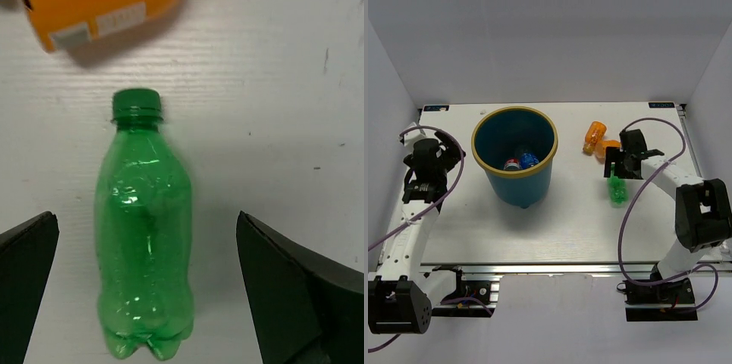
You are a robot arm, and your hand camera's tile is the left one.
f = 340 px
sensor-to-green bottle seen at (144,188) distance = 7.9 inches.
the orange bottle seen at (101,0) lateral displacement from the fingertips = 0.9 inches left.
